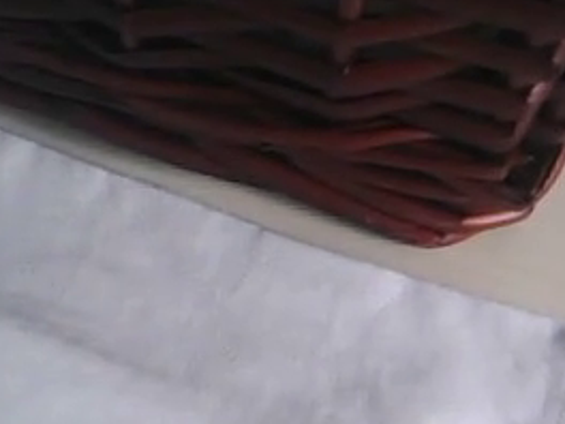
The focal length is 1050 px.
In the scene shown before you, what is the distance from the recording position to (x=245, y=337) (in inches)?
9.57

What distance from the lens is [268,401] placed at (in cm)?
23.7

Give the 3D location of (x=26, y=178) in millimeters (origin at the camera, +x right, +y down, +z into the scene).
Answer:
(-61, -8, 260)

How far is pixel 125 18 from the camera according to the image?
0.21 metres

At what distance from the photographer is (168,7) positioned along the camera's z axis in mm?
212

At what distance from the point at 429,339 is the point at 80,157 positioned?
0.10 m

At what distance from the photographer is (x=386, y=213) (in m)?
0.25

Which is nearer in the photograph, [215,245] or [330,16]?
[330,16]

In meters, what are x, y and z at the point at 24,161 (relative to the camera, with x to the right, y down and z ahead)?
(-0.061, -0.012, 0.262)

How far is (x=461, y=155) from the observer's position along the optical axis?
227 mm

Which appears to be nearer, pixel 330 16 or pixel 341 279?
pixel 330 16

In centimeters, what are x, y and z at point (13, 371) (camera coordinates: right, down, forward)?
(-5.9, 3.5, 23.9)

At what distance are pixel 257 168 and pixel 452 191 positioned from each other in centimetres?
4.6

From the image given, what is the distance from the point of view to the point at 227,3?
0.20 meters

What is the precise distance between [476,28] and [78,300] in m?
0.11

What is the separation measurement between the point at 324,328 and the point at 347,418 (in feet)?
0.07

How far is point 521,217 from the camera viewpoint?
0.25 meters

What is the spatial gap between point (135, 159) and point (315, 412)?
77 mm

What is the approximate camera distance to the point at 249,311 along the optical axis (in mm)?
246

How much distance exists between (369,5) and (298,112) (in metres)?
0.04
